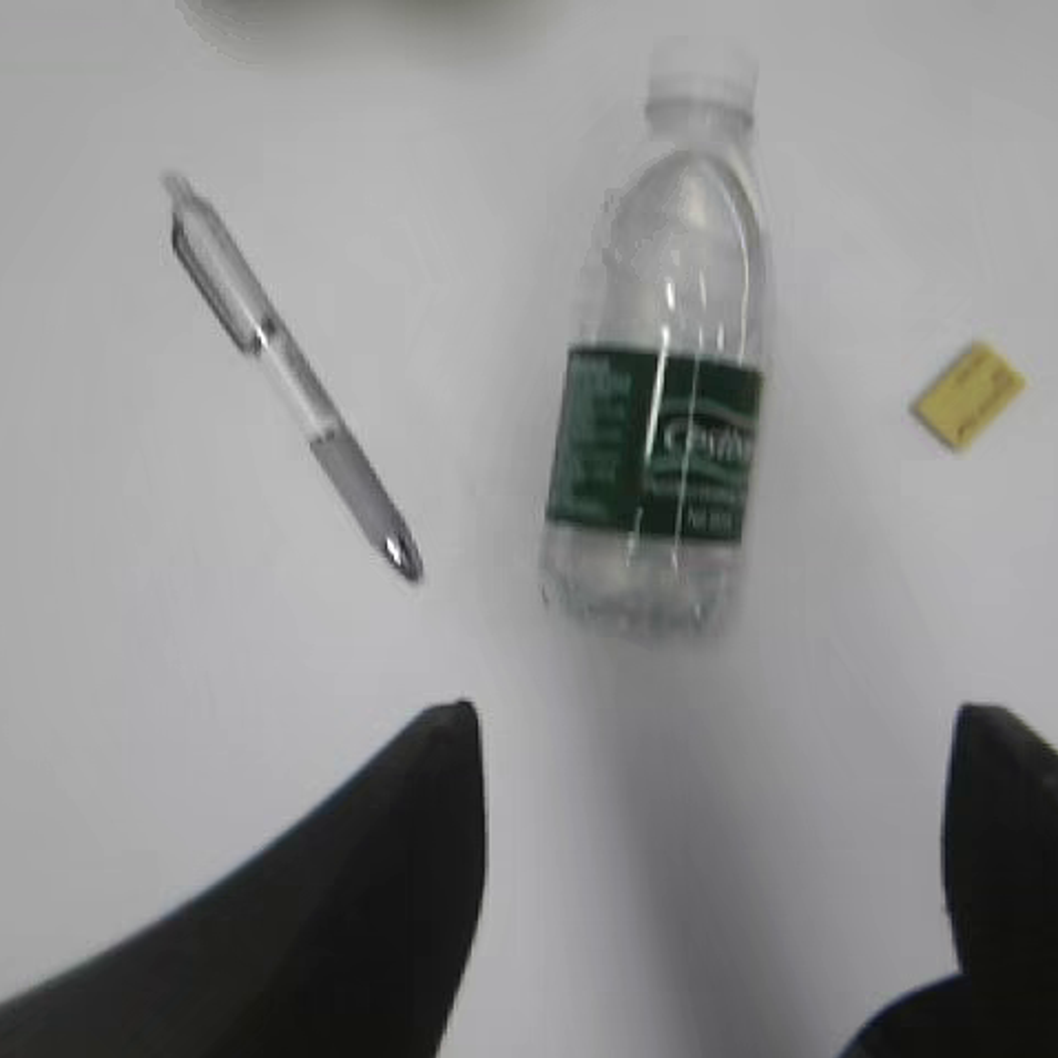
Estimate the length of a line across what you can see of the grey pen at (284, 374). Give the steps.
Actual size ≈ 14.1 cm
Edges: (164, 181), (413, 581)
Size in the image = √((413 - 164)² + (581 - 181)²) = 471 px
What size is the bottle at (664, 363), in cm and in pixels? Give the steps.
Actual size ≈ 17.0 cm
Edges: (630, 634), (705, 46)
Size in the image = √((705 - 630)² + (634 - 46)²) = 593 px
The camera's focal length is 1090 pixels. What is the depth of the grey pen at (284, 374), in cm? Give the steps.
Depth = focal length · actual size / size in the image = 1090 · 14.1 / 471 = 32.6 cm
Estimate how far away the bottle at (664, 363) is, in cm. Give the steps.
Depth = focal length · actual size / size in the image = 1090 · 17.0 / 593 = 31.2 cm
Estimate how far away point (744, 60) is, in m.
0.32
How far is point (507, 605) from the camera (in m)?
0.34
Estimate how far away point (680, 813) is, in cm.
35.1
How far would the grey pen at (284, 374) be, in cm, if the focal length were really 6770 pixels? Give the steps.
Depth = focal length · actual size / size in the image = 6770 · 14.1 / 471 = 202.7 cm
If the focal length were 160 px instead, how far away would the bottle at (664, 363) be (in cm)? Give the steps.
Depth = focal length · actual size / size in the image = 160 · 17.0 / 593 = 4.6 cm
